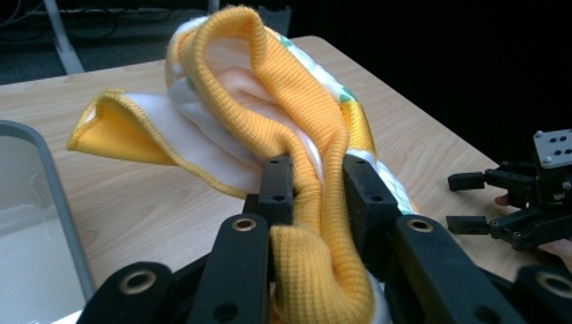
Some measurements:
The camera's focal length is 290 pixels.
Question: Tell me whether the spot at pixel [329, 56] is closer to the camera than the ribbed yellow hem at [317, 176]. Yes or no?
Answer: no

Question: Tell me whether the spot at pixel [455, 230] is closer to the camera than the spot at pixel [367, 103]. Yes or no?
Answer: yes

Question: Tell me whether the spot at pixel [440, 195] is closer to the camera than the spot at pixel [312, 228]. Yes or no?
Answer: no

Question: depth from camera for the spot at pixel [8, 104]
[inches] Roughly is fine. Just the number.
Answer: 12

